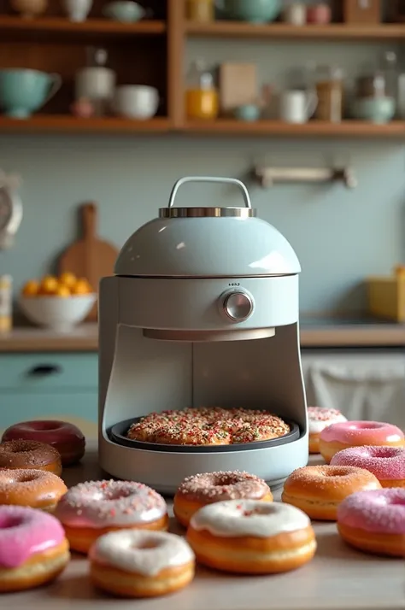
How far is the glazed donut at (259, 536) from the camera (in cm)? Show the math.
Edges: (186, 536), (315, 537)
Physical span ≈ 14.1 cm
Apparent span = √((315 - 186)² + (537 - 536)²) = 129 px
Focal length ≈ 830 px
Depth = focal length · physical span / apparent span = 830 · 14.1 / 129 = 90.7 cm
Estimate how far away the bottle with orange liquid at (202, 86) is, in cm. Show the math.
Edges: (201, 60), (201, 119)
Physical span ≈ 23.2 cm
Apparent span = 119 - 60 = 59 px
Depth = focal length · physical span / apparent span = 830 · 23.2 / 59 = 326.4 cm
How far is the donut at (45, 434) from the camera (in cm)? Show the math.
Edges: (7, 428), (83, 456)
Physical span ≈ 13.7 cm
Apparent span = √((83 - 7)² + (456 - 428)²) = 81 px
Depth = focal length · physical span / apparent span = 830 · 13.7 / 81 = 140.4 cm
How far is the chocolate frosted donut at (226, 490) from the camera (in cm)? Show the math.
Edges: (173, 514), (267, 484)
Physical span ≈ 12.4 cm
Apparent span = √((267 - 173)² + (514 - 484)²) = 99 px
Depth = focal length · physical span / apparent span = 830 · 12.4 / 99 = 104.0 cm
